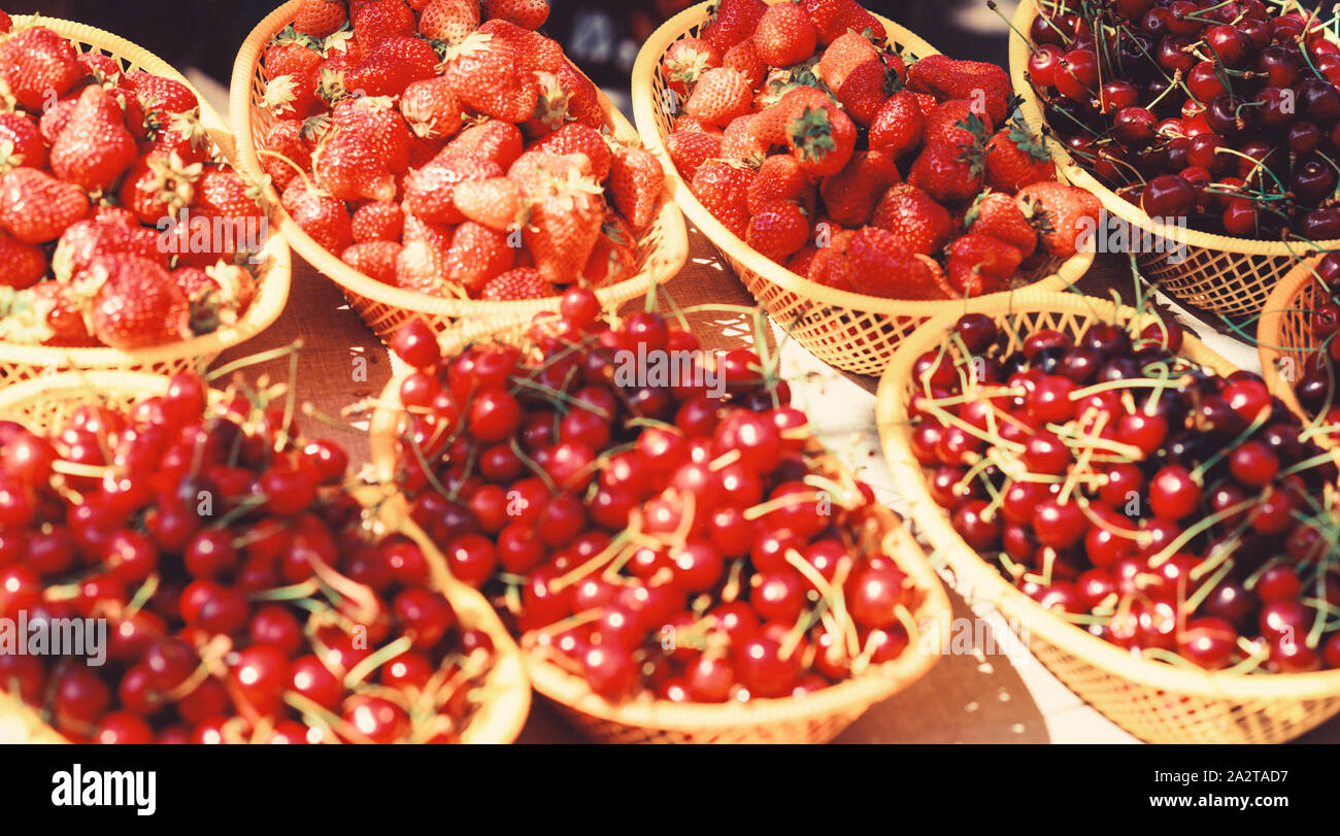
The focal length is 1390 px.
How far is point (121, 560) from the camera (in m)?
0.42
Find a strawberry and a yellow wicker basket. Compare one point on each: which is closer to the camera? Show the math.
Strawberry: pixel (134, 303), depth: about 51.9 cm
Yellow wicker basket: pixel (715, 716), depth: about 44.1 cm
Compare the depths: 44.1 < 51.9
Closer: yellow wicker basket
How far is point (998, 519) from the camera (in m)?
0.52
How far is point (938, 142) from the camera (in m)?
0.66
